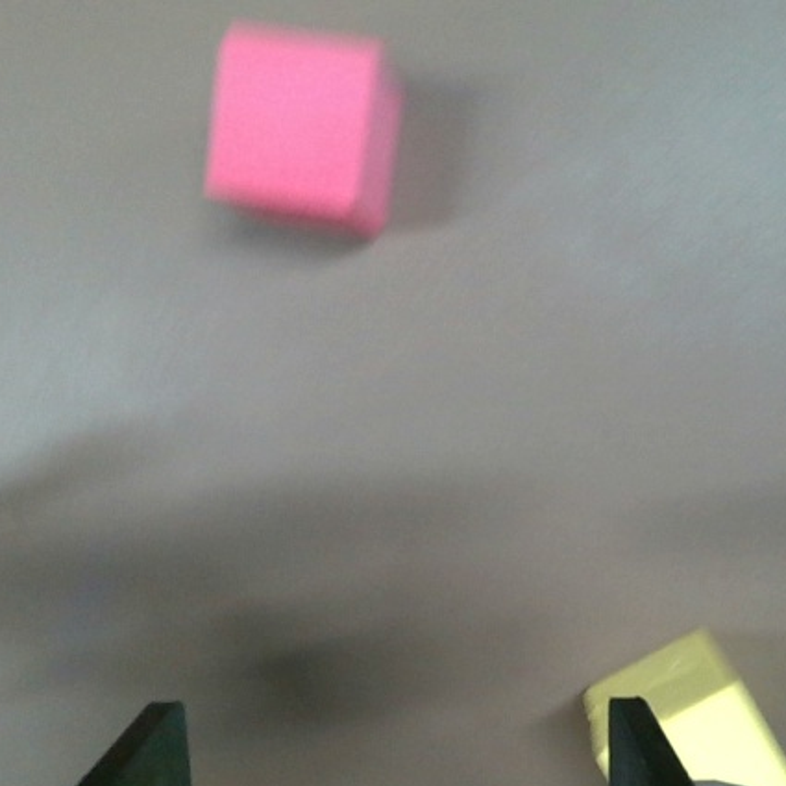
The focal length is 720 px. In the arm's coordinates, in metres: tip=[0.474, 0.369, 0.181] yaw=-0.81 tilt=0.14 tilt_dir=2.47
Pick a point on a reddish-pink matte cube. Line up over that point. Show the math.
Reddish-pink matte cube: pixel (306, 102)
Going straight down, the gripper lands at: (474, 518)
Error right in the picture ≈ -0.057 m
Error up in the picture ≈ 0.175 m
Picture right, in the arm's axes = (cos(yaw), sin(yaw)) = (cos(-0.81), sin(-0.81)) = (0.689, -0.724)
Picture up, in the arm's axes = (-sin(yaw), cos(yaw)) = (0.724, 0.689)
Move = error right · picture right + error up · picture up = -0.057 · (0.689, -0.724) + 0.175 · (0.724, 0.689) = (0.087, 0.162) m
Target = tip + move = (0.474, 0.369) + (0.087, 0.162) = (0.561, 0.531) m
Distance to move = √(0.087² + 0.162²) = 0.184 m
Lined up before moving (within 0.02 m)? 0.184 ≥ 0.02, so no
